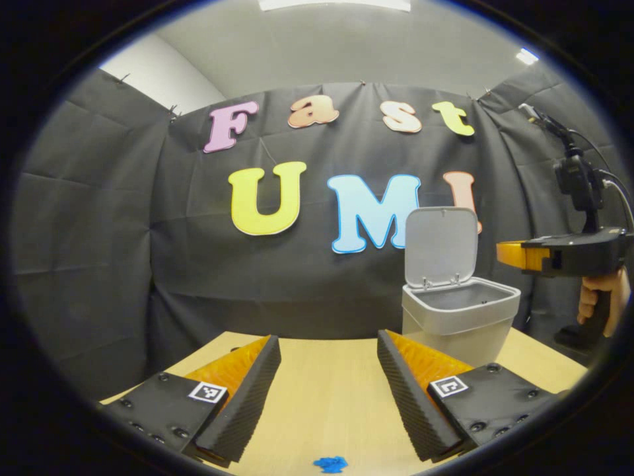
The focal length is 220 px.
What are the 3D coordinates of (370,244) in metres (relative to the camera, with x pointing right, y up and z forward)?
(0.212, -0.031, 0.825)

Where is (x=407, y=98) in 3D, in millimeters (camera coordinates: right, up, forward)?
(518, 935, 904)

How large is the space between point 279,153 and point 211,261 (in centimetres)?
66.4

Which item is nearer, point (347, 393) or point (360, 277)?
point (347, 393)

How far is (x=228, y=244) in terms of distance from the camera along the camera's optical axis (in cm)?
89.4

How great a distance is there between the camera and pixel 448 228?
0.492m

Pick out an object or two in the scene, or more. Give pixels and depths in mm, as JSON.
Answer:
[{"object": "wooden counter", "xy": [329, 403], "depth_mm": 380}]

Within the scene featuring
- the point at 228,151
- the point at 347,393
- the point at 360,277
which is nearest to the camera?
the point at 347,393

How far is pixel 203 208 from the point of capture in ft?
3.063

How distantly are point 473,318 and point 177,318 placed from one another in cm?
128.1

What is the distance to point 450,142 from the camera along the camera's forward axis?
864 millimetres

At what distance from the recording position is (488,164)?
83.3 cm

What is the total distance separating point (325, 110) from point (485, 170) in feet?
3.119

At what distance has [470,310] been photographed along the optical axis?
28.3 centimetres

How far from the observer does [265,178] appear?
3.045ft

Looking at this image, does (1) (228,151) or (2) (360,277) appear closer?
(2) (360,277)

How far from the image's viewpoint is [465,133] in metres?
0.859

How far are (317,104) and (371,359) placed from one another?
1.370 metres
